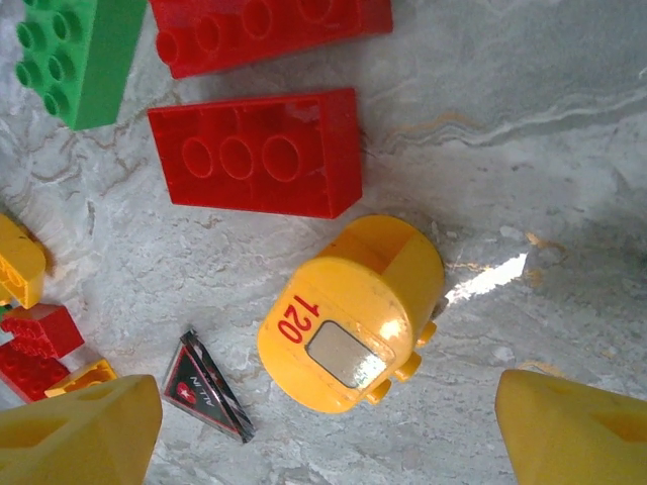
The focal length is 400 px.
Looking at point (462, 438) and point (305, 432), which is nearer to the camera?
point (462, 438)

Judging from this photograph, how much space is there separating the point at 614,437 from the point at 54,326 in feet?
1.03

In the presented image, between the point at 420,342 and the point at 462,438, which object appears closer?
the point at 420,342

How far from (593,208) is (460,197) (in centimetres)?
3.1

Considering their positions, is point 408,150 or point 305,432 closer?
point 408,150

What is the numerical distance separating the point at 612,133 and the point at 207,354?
7.59 inches

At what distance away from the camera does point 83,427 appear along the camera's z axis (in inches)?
2.62

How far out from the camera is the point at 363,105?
0.11 meters

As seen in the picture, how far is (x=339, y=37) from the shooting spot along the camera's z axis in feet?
0.30

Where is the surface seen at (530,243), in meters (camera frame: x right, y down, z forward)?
(0.055, 0.000, 0.105)

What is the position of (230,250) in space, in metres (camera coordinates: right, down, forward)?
(-0.039, 0.003, 0.165)

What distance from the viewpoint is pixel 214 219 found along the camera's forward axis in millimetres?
162

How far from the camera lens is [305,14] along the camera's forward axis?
0.289ft

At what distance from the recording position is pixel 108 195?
193 mm

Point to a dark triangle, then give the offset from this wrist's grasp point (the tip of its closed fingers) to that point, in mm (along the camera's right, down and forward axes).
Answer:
[207, 389], offset (-64, 43, 117)

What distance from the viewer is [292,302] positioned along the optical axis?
0.11m

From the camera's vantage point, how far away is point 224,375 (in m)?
0.21
